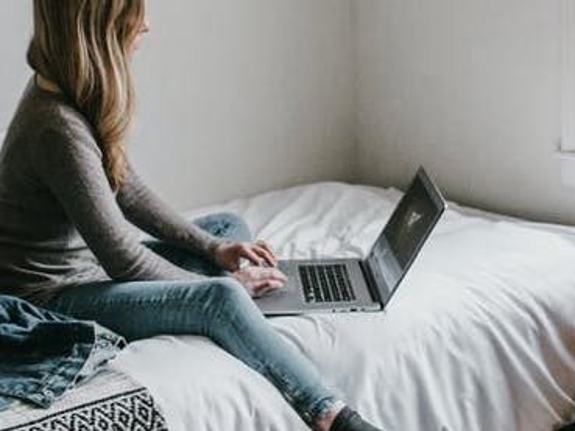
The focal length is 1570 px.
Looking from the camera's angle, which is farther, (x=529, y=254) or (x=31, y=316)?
(x=529, y=254)

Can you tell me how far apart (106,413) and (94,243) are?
0.45 metres

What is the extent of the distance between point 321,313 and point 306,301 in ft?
0.23

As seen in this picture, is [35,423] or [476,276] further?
[476,276]

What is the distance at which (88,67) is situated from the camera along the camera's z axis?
294 centimetres

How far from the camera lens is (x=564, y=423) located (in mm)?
3315

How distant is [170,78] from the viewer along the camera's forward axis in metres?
3.80

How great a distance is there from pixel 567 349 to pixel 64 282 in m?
1.06

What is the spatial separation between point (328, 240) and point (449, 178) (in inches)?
22.8

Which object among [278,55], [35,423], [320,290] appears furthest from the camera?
[278,55]

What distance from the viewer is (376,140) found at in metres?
4.21

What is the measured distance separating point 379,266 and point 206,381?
658 millimetres

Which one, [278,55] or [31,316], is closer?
[31,316]

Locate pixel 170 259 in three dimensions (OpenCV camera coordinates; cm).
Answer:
(-24, 9, 333)

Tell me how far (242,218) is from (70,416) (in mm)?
1080

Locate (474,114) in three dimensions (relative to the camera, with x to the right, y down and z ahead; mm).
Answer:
(468, -254, 3907)

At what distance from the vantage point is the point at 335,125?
4.22 m

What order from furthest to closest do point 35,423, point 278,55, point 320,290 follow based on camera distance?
point 278,55 > point 320,290 > point 35,423

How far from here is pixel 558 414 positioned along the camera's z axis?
129 inches

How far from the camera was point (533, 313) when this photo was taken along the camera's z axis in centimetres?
325

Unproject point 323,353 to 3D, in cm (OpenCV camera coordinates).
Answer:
(7, 26, 294)

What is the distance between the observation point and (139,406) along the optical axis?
262cm

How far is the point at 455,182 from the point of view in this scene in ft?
13.2
